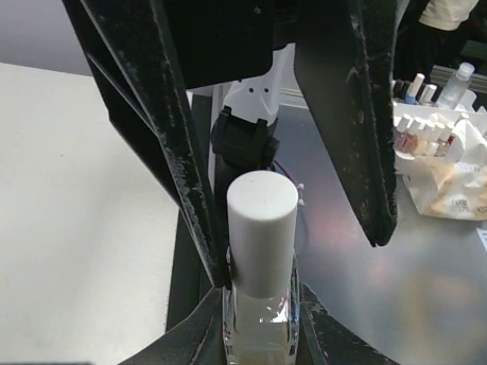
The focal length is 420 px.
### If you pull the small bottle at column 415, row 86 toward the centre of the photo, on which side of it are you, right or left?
Left

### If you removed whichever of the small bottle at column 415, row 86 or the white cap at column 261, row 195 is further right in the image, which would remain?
The white cap

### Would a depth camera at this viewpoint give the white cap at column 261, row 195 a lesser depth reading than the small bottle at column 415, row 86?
Yes

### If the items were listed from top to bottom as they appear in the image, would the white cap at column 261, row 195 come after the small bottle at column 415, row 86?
Yes

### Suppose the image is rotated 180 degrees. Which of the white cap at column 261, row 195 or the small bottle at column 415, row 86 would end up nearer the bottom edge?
The small bottle

